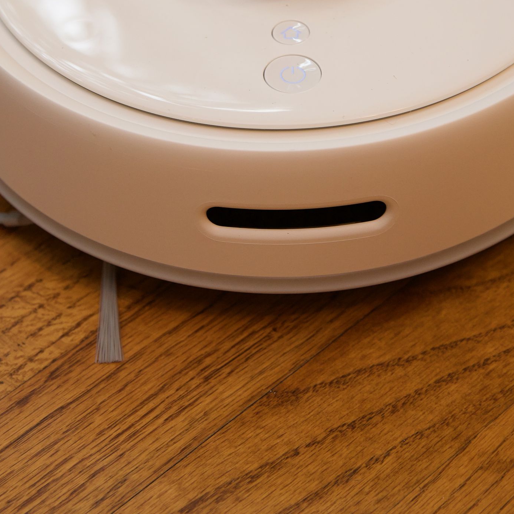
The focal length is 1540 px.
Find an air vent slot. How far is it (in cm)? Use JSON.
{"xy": [295, 216], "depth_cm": 52.3}
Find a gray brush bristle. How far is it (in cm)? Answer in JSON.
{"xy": [108, 319], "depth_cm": 54.1}
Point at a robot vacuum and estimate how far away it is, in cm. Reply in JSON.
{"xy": [286, 10], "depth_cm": 53.8}
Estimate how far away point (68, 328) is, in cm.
54.2
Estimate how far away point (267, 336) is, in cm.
54.0
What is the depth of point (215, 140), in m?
0.493
